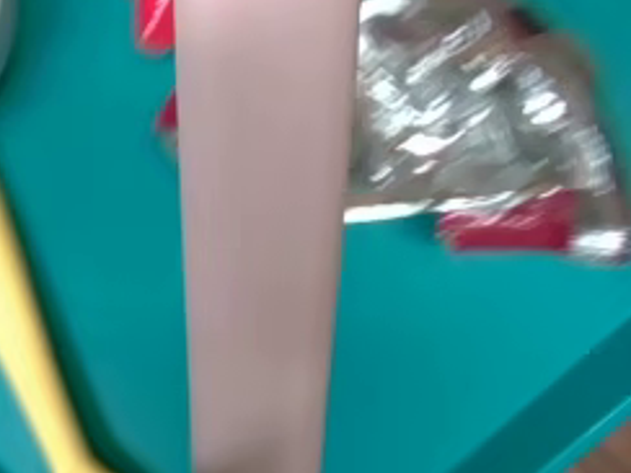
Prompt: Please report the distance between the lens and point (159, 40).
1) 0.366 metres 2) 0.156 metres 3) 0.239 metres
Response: 3) 0.239 metres

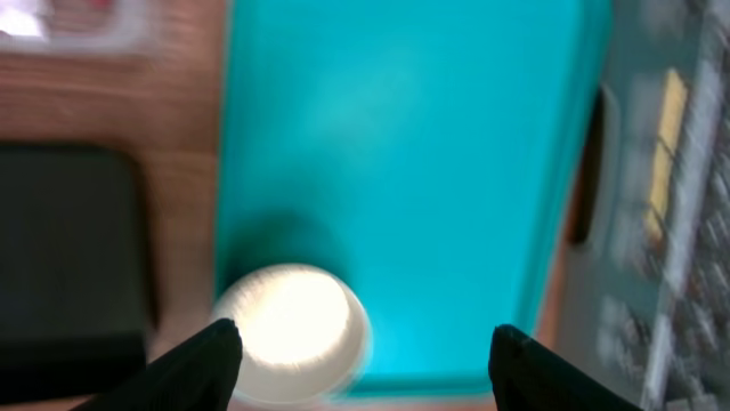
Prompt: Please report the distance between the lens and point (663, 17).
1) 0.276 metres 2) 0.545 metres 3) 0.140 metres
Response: 1) 0.276 metres

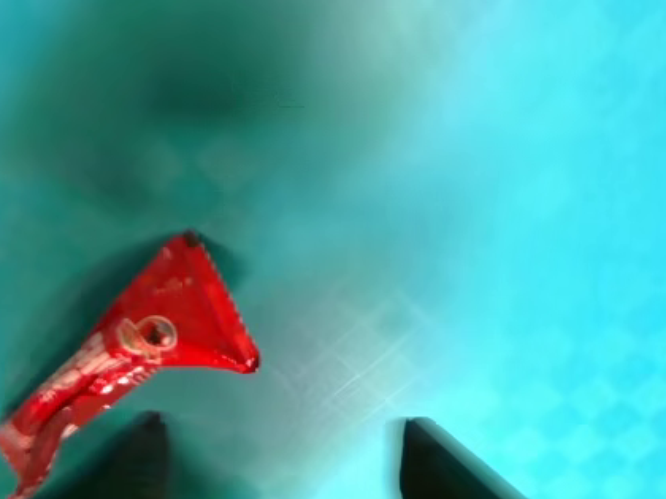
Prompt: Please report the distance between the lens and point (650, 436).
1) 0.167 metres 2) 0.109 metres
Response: 1) 0.167 metres

